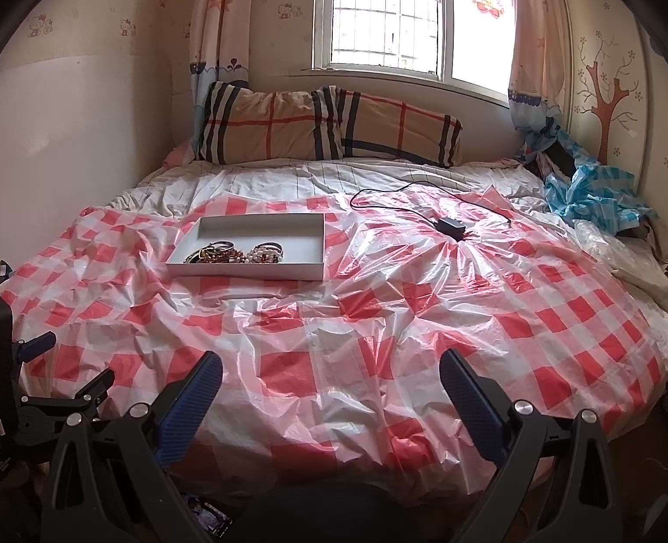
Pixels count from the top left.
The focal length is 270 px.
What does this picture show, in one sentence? Two dark gripper arms reach toward a bed covered with a red-and-white checked plastic sheet, on which sit a shallow white box of bracelets and a black cable.
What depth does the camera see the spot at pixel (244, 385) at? 23.0 cm.
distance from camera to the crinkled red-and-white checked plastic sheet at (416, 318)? 36.0 cm.
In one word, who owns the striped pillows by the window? Unknown
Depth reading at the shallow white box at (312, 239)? 54.3 cm.
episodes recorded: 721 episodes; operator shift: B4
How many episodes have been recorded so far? 721 episodes
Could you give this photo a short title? Bracelets on a Checked Bed Cover
